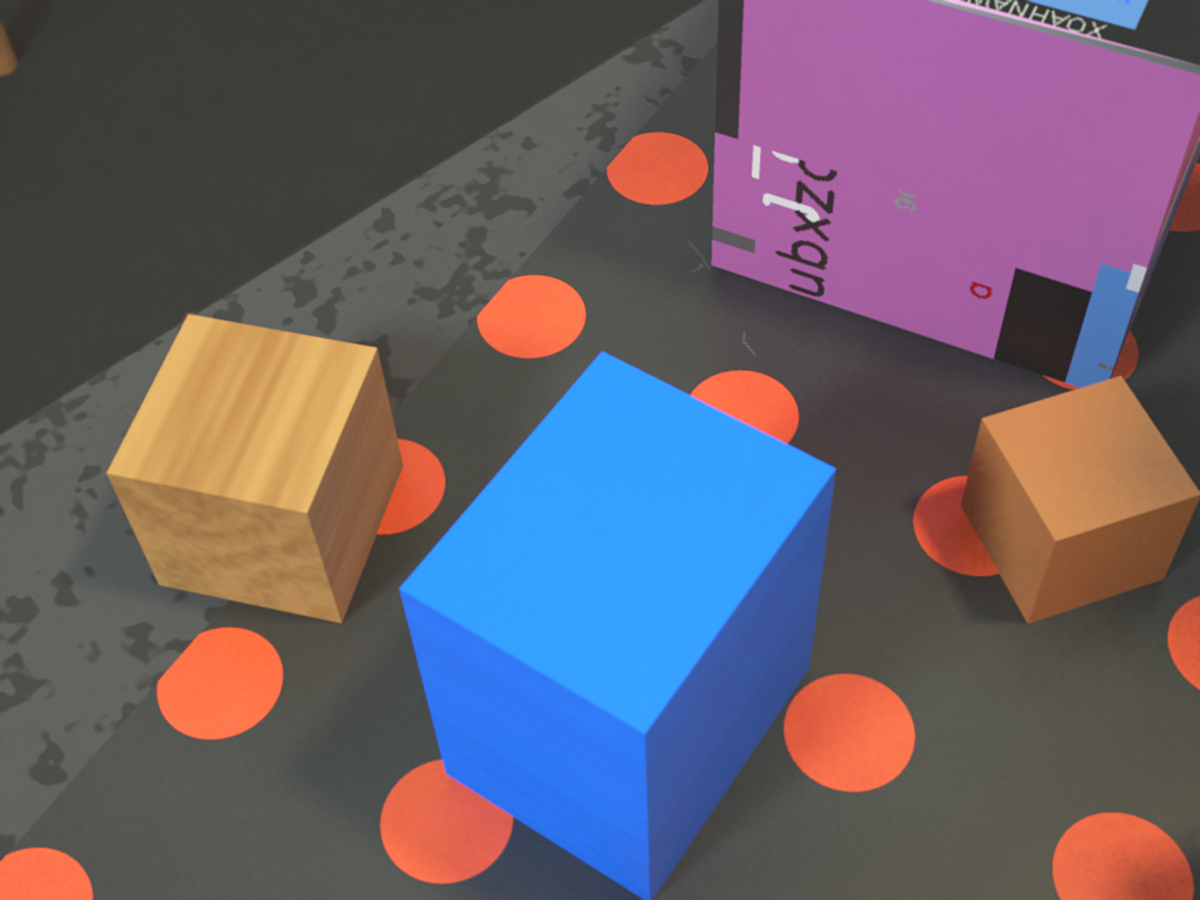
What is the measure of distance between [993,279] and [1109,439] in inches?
1.47

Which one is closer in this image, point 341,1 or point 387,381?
point 387,381

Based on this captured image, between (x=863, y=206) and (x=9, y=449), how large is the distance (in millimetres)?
149

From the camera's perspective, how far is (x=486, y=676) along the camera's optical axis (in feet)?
0.693

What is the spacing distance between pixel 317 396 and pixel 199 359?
0.067 feet

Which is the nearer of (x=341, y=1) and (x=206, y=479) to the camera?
(x=206, y=479)

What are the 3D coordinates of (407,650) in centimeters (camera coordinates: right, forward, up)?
(-3.0, 26.2, -3.1)

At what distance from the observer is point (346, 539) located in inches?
10.25

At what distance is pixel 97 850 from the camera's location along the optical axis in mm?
245

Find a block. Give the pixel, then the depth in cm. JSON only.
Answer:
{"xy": [622, 618], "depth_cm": 20.4}

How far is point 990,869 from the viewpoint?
0.782 feet

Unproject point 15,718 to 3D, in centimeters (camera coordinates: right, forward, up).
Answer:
(-8.9, 25.8, -4.1)

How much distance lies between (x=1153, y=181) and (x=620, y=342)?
0.309 feet

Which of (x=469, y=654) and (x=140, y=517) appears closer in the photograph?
(x=469, y=654)

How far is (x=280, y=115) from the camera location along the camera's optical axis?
153.6 cm

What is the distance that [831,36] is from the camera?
0.253 metres

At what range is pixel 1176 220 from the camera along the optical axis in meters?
0.309

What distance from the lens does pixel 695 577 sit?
0.678 ft
